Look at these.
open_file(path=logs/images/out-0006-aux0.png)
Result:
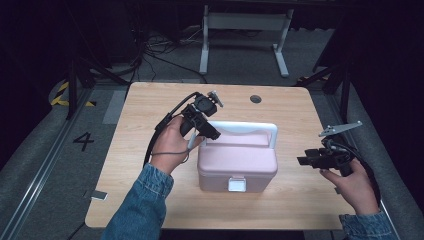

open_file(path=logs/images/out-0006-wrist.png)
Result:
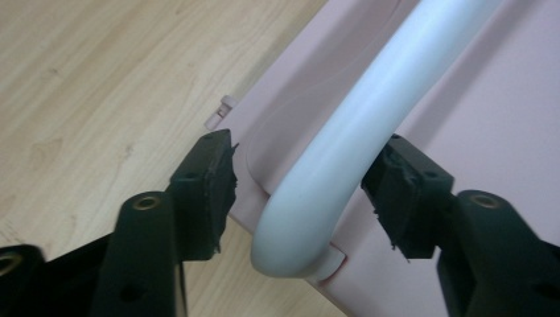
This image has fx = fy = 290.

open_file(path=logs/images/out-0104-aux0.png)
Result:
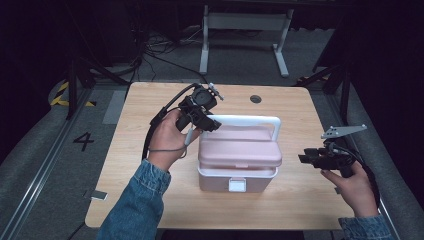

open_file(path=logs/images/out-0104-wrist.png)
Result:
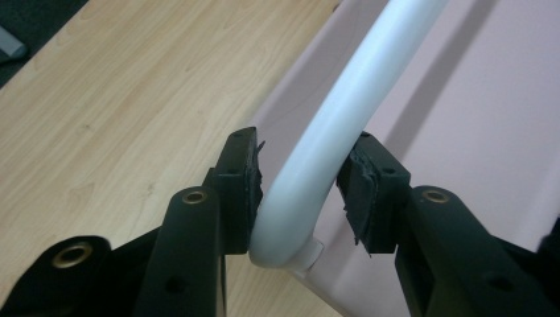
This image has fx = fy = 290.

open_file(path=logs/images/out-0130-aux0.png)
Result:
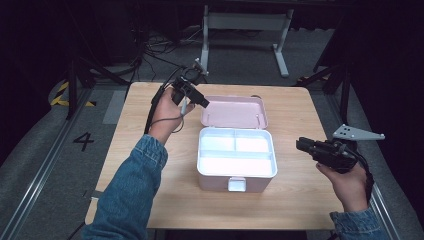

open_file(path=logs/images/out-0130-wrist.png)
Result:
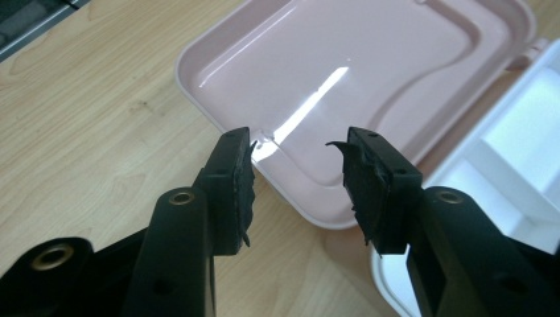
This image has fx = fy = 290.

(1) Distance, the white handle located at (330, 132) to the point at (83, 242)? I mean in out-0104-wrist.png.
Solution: The segment joining the white handle located at (330, 132) and the point at (83, 242) has a length of 0.071 metres.
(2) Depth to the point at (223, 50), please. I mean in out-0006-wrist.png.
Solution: The distance between the lens and the point at (223, 50) is 0.298 metres.
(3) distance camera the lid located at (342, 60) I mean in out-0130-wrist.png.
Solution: Looking through the camera, the lid located at (342, 60) is about 0.219 metres away.
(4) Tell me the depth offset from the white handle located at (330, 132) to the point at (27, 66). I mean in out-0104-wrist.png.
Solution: From the viewpoint, the point at (27, 66) is farther than the white handle located at (330, 132) by approximately 0.282 metres.
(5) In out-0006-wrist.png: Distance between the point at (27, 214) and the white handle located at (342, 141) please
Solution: The point at (27, 214) and the white handle located at (342, 141) are 0.325 metres apart.
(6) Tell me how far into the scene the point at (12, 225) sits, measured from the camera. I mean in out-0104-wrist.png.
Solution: Looking through the camera, the point at (12, 225) is about 0.320 metres away.
